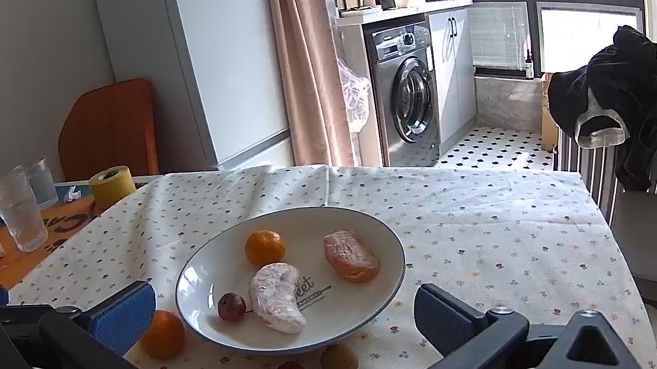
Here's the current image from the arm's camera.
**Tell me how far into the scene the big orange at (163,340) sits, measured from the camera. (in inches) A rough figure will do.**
13

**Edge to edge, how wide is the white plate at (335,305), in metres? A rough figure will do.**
0.20

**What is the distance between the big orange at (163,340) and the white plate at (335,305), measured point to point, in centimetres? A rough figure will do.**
15

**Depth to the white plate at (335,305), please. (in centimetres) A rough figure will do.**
35

